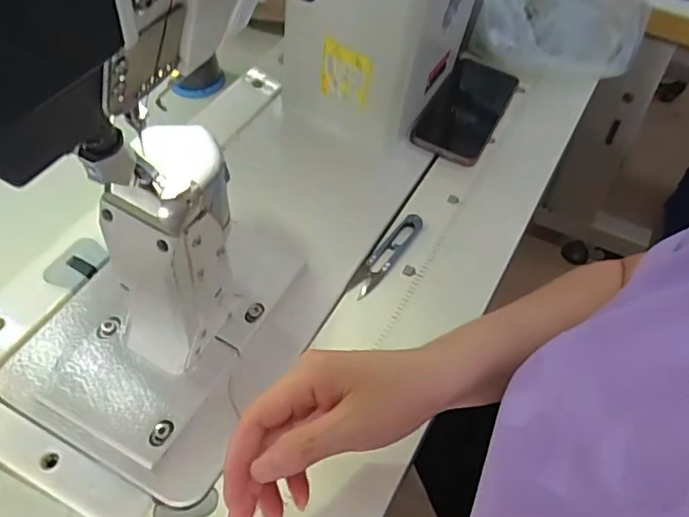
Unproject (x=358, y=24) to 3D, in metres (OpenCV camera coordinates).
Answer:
(0.017, -0.277, 0.695)

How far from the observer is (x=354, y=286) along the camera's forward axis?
1.680 ft

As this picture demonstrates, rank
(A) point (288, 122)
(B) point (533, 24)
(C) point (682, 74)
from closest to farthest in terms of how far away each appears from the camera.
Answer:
(A) point (288, 122), (B) point (533, 24), (C) point (682, 74)

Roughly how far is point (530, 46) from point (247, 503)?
582mm

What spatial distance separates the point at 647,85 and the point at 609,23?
54.6 centimetres

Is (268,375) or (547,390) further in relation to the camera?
(268,375)

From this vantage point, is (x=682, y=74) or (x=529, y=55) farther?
(x=682, y=74)

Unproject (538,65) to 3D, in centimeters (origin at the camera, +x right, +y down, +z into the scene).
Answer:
(22.8, -22.6, 67.5)

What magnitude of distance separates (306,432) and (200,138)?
177 millimetres

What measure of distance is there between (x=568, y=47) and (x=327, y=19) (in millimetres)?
308

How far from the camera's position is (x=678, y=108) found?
6.426 feet

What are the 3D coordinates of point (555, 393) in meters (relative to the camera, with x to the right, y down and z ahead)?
(0.110, 0.070, 0.298)

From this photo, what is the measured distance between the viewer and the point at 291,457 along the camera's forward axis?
0.306 metres

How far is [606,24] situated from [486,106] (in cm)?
21.1

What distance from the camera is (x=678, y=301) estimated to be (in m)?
0.276

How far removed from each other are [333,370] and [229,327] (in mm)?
167

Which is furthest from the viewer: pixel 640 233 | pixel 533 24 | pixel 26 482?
pixel 640 233

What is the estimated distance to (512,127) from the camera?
0.707m

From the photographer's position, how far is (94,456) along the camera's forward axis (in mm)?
416

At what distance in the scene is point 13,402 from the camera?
0.428 m

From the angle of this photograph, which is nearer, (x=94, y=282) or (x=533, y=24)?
(x=94, y=282)

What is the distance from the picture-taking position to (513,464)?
0.289 m

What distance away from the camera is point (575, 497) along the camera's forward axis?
9.86 inches
